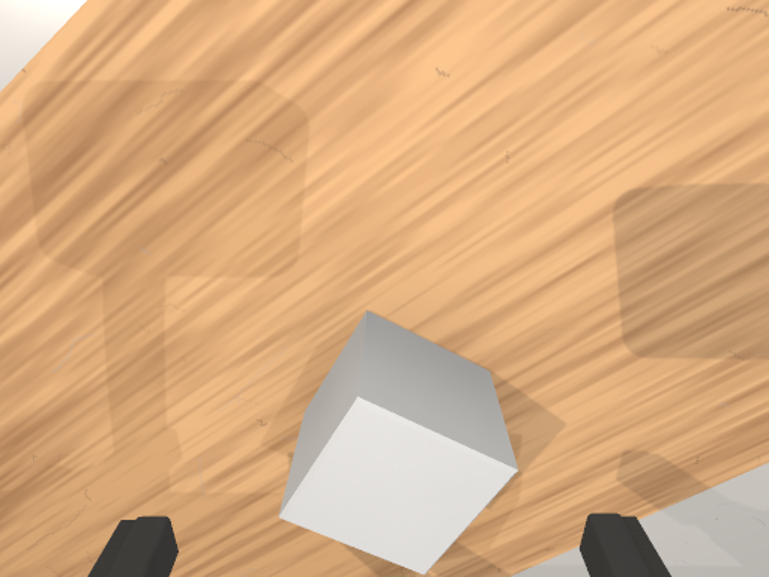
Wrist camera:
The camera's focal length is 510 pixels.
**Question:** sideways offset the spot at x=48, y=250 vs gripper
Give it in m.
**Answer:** 0.09 left

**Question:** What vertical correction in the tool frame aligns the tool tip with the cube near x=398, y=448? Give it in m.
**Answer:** 0.02 up

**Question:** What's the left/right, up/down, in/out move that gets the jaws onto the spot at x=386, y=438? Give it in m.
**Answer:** 0.00 right, then 0.02 up, then 0.01 forward

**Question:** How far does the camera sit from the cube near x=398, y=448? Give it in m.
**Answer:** 0.12

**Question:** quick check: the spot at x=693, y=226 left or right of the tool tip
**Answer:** right

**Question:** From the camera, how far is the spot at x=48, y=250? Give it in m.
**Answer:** 0.14

